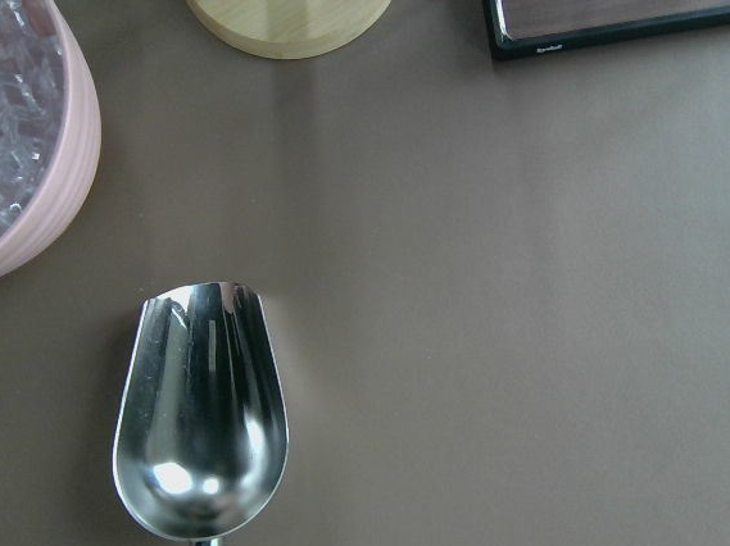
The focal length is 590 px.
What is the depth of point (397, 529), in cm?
35.7
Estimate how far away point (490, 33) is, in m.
0.369
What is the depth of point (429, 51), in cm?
37.6
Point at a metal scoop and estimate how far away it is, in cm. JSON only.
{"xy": [202, 436], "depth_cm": 33.8}
